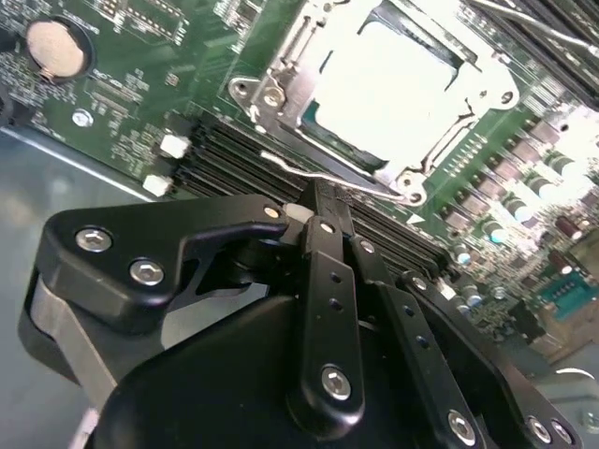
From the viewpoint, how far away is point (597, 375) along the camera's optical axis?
18.0 centimetres

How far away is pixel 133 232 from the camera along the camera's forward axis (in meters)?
0.078

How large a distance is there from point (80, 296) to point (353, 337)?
0.172ft

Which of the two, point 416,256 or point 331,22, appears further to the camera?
point 416,256

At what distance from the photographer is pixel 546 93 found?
0.495 ft

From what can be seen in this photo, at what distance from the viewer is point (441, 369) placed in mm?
77

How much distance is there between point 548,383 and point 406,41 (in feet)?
0.568

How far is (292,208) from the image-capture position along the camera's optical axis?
0.424ft

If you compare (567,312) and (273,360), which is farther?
(567,312)

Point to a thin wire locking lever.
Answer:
[360,186]

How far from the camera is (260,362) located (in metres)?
0.068

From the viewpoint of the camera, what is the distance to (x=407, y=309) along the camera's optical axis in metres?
0.095

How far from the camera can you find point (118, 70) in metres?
0.147

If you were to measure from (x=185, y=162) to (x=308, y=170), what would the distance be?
5.4cm

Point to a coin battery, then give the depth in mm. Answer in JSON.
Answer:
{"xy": [52, 47], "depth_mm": 137}

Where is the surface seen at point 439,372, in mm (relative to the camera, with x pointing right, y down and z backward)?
(29, 31, -76)

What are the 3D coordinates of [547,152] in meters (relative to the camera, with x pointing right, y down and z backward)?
(0.112, -0.031, -0.165)

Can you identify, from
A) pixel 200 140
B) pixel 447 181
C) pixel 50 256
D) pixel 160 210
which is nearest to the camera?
pixel 50 256

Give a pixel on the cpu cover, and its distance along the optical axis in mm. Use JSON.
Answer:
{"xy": [267, 94], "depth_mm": 147}
